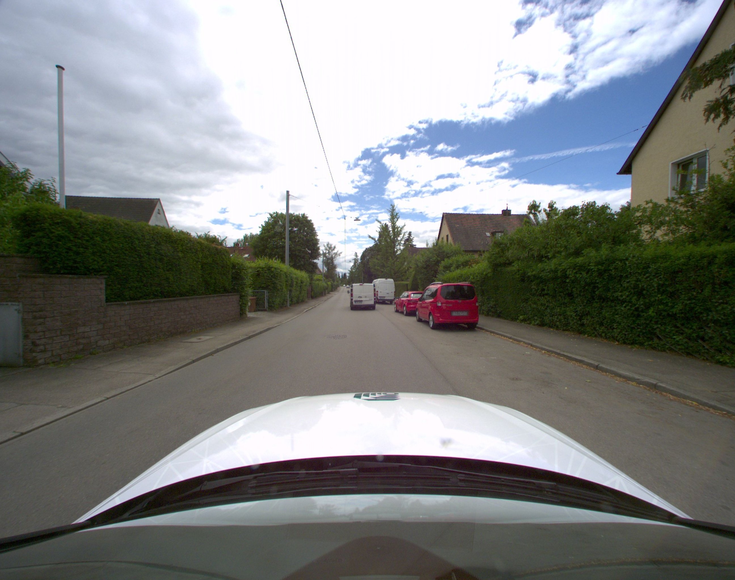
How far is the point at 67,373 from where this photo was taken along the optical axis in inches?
190

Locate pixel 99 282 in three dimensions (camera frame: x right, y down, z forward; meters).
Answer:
(-6.23, -0.14, 6.27)

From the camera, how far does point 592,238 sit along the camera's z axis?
24.0 feet

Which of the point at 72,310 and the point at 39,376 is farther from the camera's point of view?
the point at 72,310

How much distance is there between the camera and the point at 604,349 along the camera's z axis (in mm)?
6094

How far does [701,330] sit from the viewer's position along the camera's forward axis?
5.08m

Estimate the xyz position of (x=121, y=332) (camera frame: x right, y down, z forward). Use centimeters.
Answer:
(-622, 109, 680)

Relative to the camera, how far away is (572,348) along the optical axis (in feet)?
20.6

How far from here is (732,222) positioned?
4.99 m

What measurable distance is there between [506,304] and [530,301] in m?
1.67

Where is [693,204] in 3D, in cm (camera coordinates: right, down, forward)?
(634, -163, 543)

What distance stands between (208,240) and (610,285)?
43.9 feet

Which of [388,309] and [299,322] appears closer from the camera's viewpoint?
[299,322]

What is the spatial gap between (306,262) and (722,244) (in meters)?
34.1

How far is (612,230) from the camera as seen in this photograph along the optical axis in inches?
272

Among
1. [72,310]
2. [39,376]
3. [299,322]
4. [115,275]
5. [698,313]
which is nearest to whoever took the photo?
[39,376]

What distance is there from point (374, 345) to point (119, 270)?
669 cm

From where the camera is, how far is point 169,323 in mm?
8405

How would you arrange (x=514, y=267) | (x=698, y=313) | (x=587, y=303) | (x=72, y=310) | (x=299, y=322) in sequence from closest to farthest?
(x=698, y=313)
(x=72, y=310)
(x=587, y=303)
(x=514, y=267)
(x=299, y=322)

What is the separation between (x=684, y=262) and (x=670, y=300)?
793 mm

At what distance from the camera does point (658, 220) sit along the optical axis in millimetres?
5725

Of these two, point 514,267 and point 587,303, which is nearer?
point 587,303

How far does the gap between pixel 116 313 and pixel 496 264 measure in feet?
42.1
